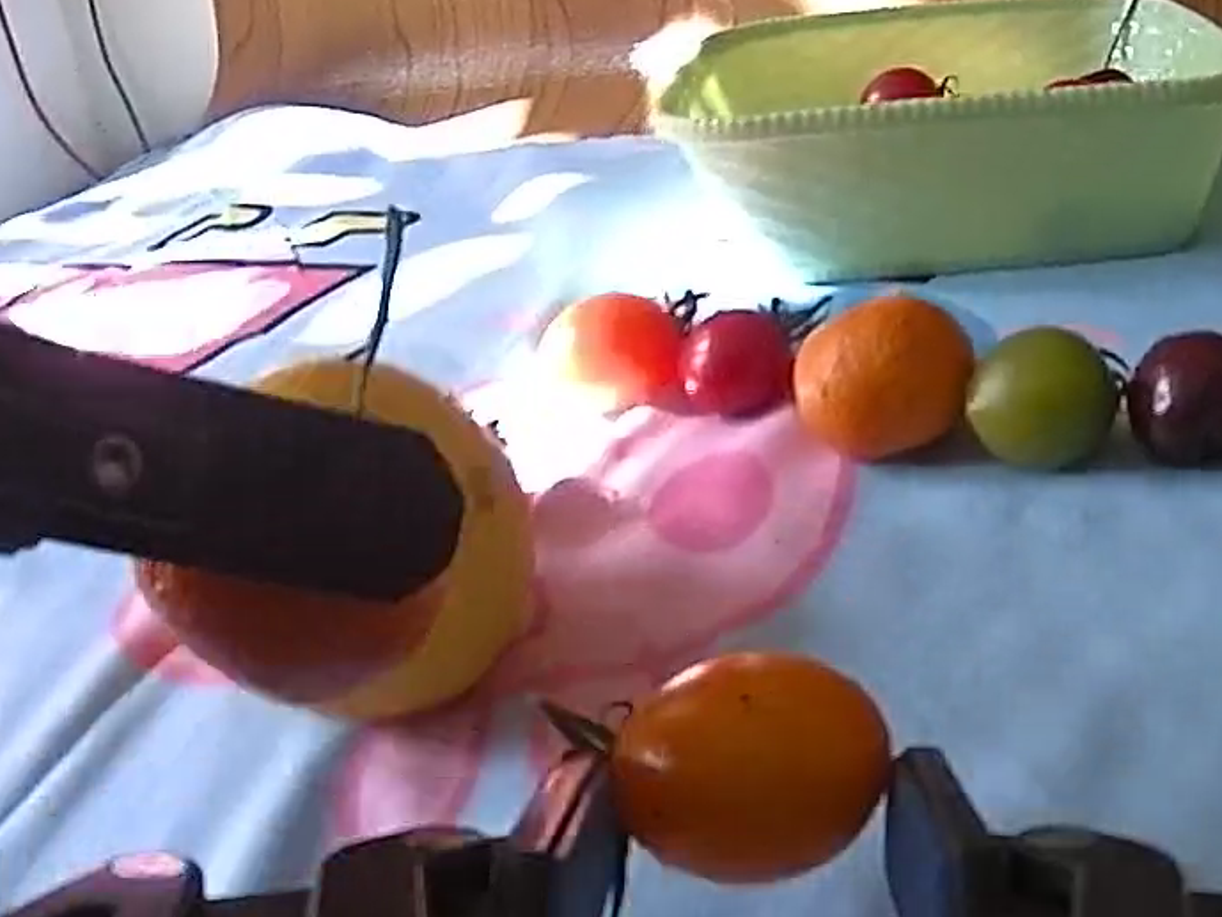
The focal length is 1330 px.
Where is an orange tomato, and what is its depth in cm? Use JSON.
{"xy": [751, 768], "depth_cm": 14.0}
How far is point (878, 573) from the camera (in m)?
0.246
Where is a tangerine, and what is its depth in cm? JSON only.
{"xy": [887, 368], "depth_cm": 26.8}
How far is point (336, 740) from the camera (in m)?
0.228
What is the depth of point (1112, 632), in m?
0.219
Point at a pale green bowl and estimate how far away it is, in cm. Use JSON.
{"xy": [987, 176], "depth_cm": 34.3}
